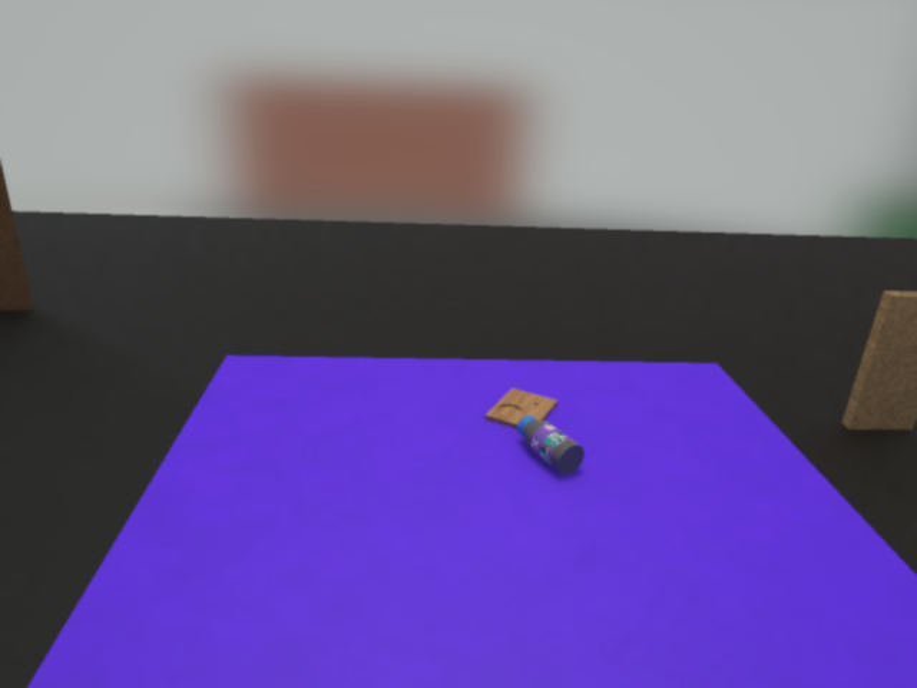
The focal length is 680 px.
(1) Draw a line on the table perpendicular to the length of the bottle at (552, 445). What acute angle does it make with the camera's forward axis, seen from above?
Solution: 59°.
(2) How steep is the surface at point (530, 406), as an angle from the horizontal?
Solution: 0°.
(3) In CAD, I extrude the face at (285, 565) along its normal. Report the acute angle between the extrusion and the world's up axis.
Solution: 0°.
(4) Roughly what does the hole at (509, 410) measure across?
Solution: 3.8cm.
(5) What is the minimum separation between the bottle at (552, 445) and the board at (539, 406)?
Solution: 0.8cm.
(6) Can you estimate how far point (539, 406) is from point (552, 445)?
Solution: 15.3cm.
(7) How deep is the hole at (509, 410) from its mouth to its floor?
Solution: 0.4cm.
